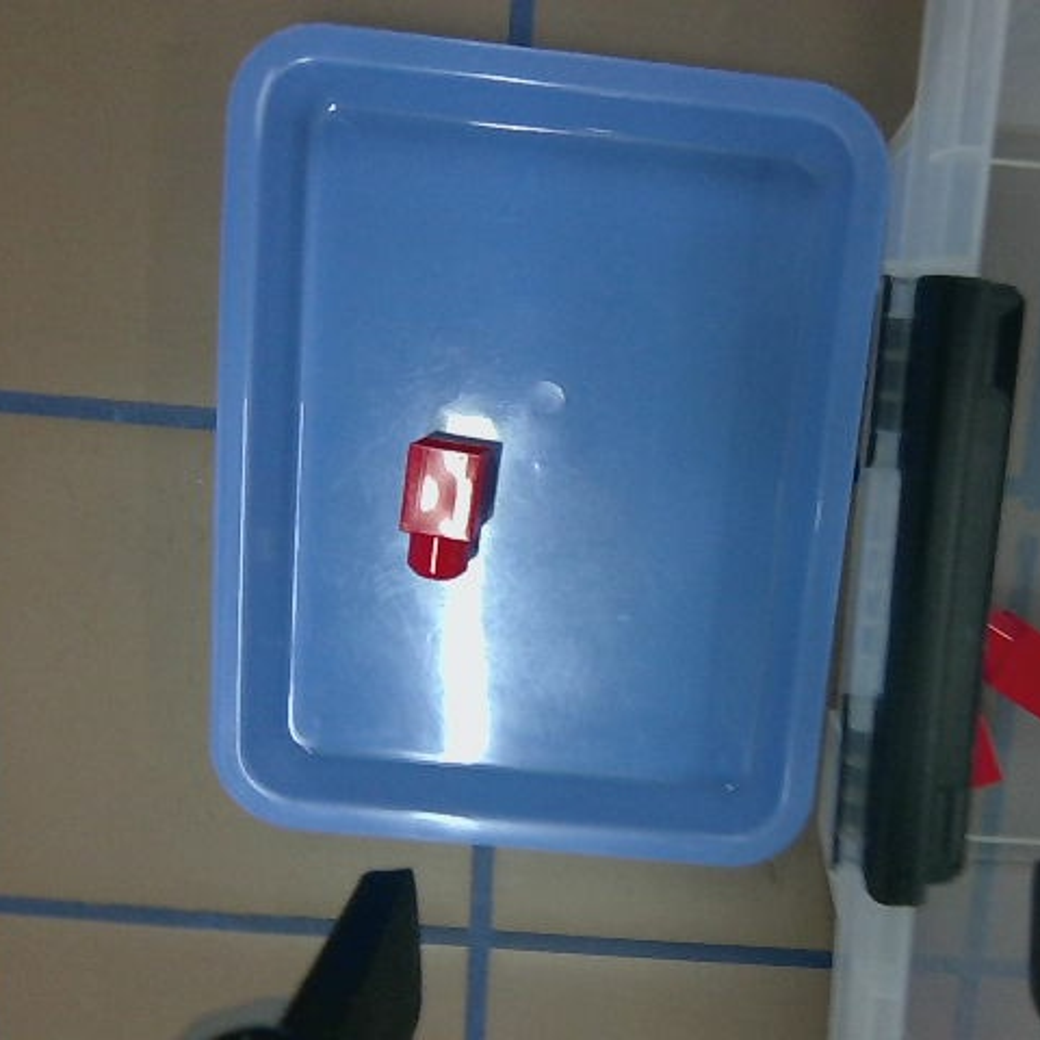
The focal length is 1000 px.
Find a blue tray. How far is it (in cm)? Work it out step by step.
Position in the image: (655, 284)
Edge pixels: (492, 846), (567, 54)
Apparent size = √((567 − 492)² + (846 − 54)²) = 796 px
Actual size ≈ 31.9 cm
Distance = focal length × actual size ÷ apparent size = 1000 × 31.9 ÷ 796 = 40.1 cm
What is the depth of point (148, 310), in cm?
41.2
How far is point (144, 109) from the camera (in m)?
0.40
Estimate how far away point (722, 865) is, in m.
0.46
